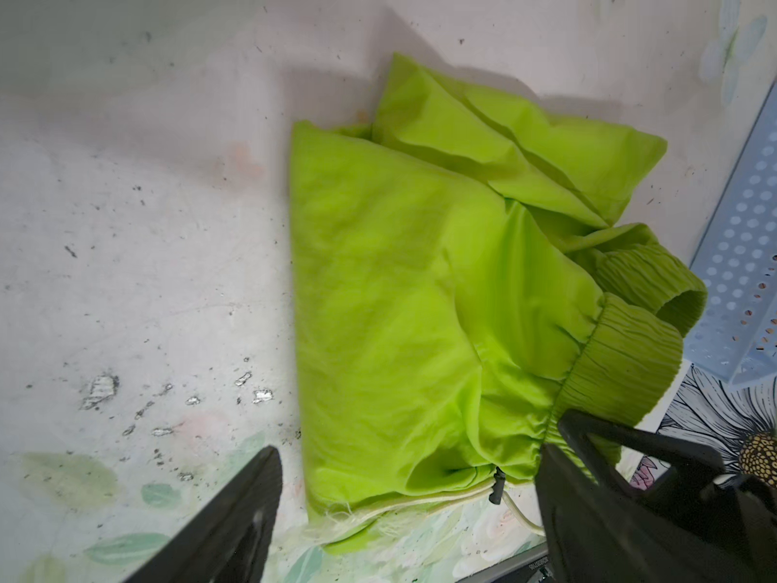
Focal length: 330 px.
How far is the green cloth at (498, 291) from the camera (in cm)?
20.0
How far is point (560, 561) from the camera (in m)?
0.085
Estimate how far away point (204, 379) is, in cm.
16.8
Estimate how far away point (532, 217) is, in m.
0.213
